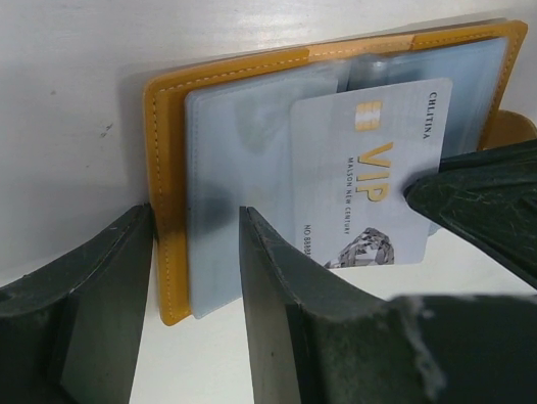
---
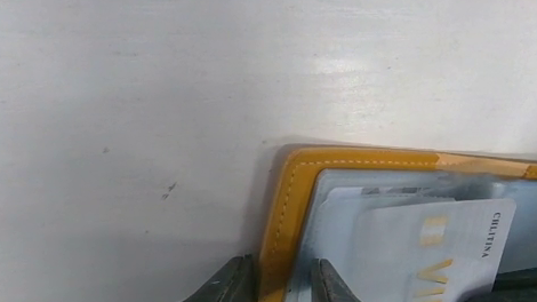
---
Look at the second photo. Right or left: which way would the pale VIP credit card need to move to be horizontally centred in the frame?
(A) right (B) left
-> B
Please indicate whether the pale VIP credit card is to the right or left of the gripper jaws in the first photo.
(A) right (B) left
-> A
